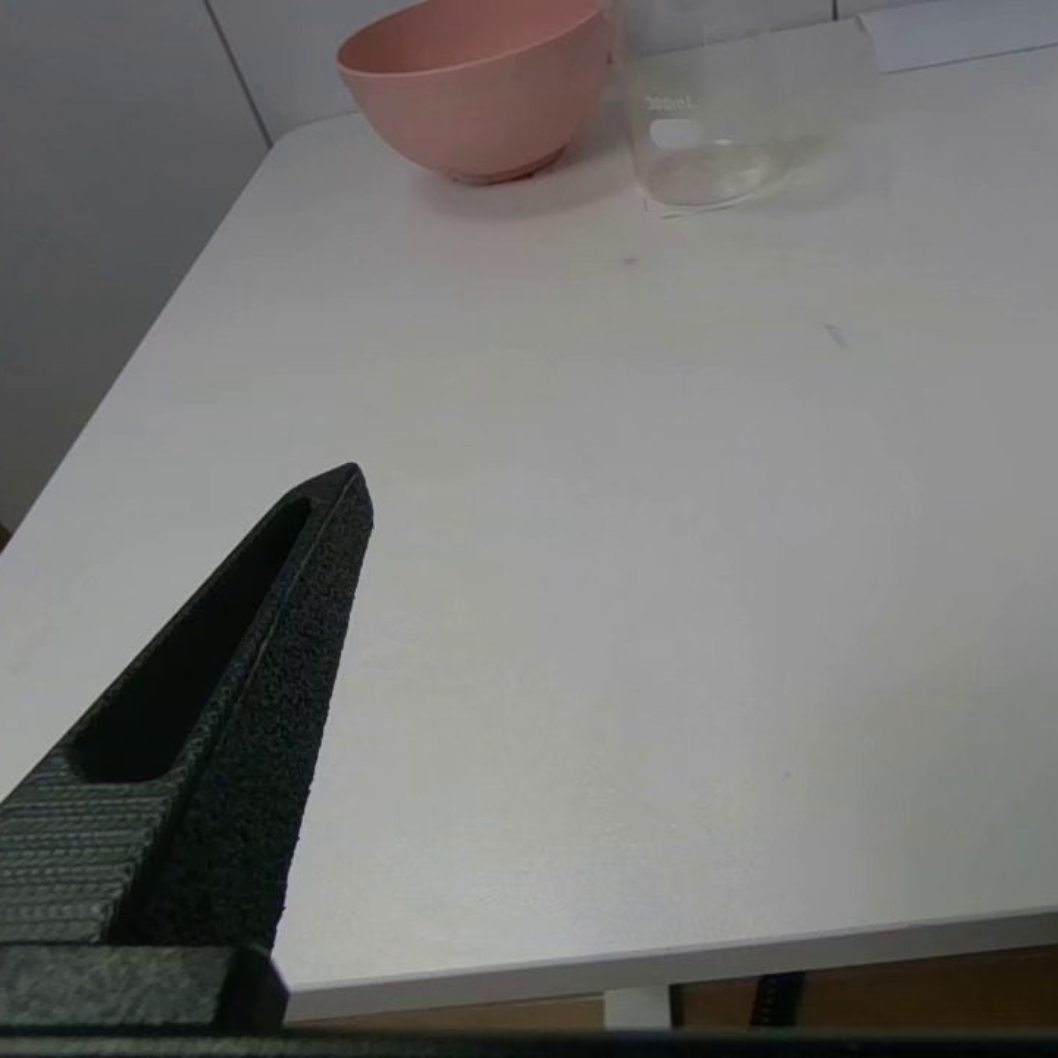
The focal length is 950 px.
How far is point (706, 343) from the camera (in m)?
0.370
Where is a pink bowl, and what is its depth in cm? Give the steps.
Position in the image: (470, 75)
Opposite edges: (350, 91), (600, 91)
Size in the image = 600 - 350 = 250 px
Real size ~ 12.6 cm
Depth = focal length * real size / size in the image = 950 * 12.6 / 250 = 47.9 cm
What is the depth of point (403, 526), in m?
0.327
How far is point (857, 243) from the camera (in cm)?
39.9
